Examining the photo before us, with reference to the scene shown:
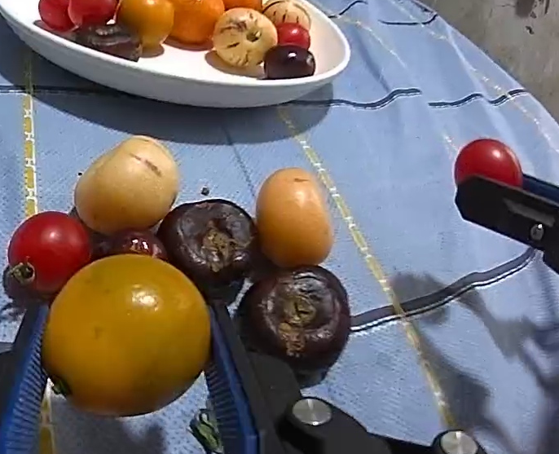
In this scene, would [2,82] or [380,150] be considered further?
[380,150]

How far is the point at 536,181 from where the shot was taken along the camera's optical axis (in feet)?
0.686

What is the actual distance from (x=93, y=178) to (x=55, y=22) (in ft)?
0.533

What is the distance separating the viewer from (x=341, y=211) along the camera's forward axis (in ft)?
0.870

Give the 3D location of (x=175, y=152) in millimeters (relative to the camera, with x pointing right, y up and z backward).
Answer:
(-52, 38, -250)

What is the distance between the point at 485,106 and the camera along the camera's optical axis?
44.7 cm

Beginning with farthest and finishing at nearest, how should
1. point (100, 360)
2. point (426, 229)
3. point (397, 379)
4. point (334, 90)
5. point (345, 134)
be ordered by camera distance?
point (334, 90)
point (345, 134)
point (426, 229)
point (397, 379)
point (100, 360)

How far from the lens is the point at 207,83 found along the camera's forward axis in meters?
0.240

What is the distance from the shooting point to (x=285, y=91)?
0.891 ft

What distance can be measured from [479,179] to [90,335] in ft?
0.507

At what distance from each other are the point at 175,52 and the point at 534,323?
0.921ft

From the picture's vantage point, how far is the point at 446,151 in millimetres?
354

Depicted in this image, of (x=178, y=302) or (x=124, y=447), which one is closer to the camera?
(x=178, y=302)

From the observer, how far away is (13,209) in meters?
0.187

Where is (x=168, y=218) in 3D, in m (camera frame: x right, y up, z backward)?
(-0.043, 0.003, -0.190)

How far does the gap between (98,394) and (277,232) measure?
11.5 cm

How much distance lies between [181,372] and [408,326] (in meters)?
0.148

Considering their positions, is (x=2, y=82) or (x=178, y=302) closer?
(x=178, y=302)

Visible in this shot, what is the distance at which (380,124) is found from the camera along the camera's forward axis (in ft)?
1.155

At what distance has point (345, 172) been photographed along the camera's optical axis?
293 mm

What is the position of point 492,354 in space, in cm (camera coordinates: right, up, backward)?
(11.0, -6.2, -23.1)

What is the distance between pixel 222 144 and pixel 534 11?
1.584m

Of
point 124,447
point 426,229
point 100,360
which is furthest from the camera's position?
point 426,229
